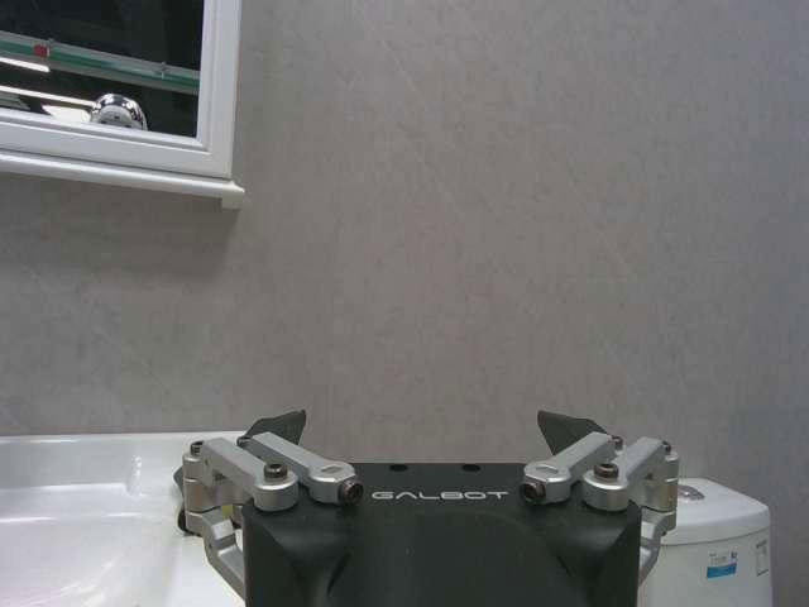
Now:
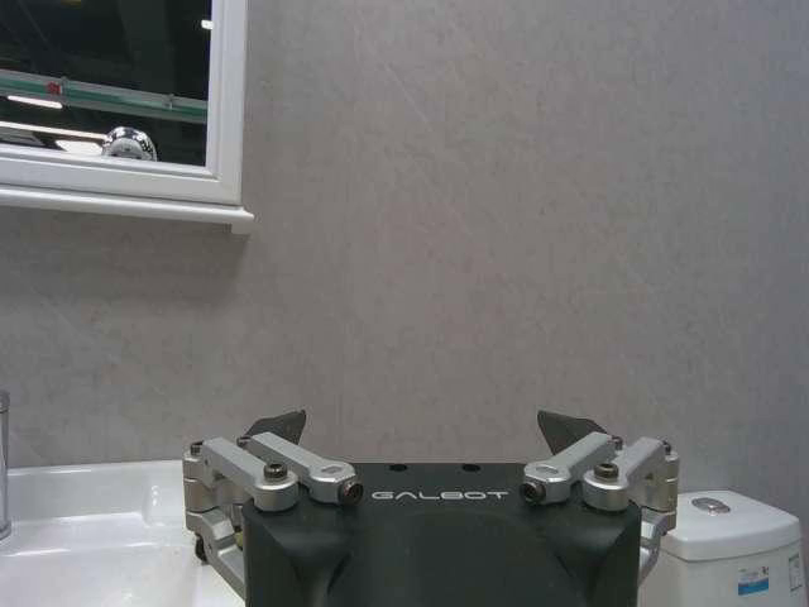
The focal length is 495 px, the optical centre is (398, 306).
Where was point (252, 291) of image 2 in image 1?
[240, 267]
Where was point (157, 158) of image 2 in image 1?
[147, 128]
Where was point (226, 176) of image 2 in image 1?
[217, 148]
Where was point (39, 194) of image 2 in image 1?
[24, 158]
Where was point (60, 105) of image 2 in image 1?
[47, 69]
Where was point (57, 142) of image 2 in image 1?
[44, 107]
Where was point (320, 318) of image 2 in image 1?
[309, 296]
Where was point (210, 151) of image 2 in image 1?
[201, 121]
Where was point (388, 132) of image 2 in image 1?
[384, 110]
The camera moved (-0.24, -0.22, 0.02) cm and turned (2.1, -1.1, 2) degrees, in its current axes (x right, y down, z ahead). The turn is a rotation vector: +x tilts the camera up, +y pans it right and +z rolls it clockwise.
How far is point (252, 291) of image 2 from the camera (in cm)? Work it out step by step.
In image 1: (240, 267)
Lens distortion: small
Corrected for the turn = (240, 267) rotated by (-2.1, 1.1, -2) degrees = (250, 291)
Shift in x = 250 - 252 = -2 px, too small to triangulate
Depth by eye: about 79.1 cm
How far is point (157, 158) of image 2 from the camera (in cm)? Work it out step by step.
In image 1: (147, 128)
Lens distortion: small
Corrected for the turn = (147, 128) rotated by (-2.1, 1.1, -2) degrees = (156, 158)
Shift in x = 156 - 157 = -1 px, too small to triangulate
Depth by eye: about 68.6 cm
